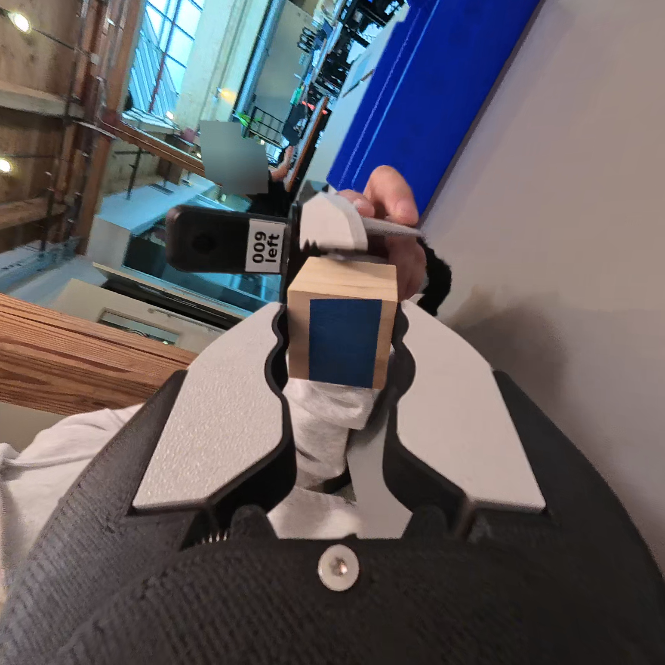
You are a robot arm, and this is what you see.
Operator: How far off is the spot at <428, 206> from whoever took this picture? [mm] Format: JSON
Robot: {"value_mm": 434}
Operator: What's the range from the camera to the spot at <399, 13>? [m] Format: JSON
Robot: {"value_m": 0.956}
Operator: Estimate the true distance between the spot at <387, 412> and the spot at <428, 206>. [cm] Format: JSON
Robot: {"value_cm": 26.2}
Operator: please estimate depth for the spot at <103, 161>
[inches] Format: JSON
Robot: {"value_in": 181.4}
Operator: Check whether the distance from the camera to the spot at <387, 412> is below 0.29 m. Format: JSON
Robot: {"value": false}
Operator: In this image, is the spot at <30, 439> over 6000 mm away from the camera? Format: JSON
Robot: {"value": false}
